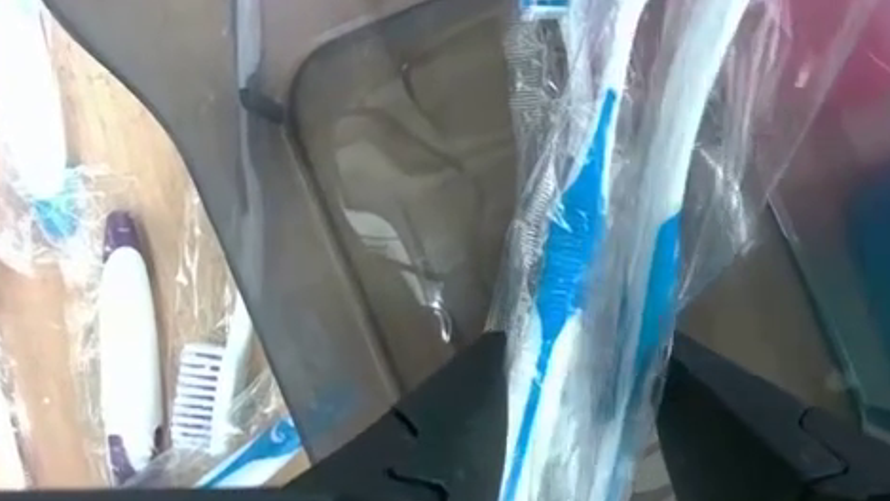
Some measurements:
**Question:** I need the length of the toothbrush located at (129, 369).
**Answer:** Roughly 7.1 centimetres.

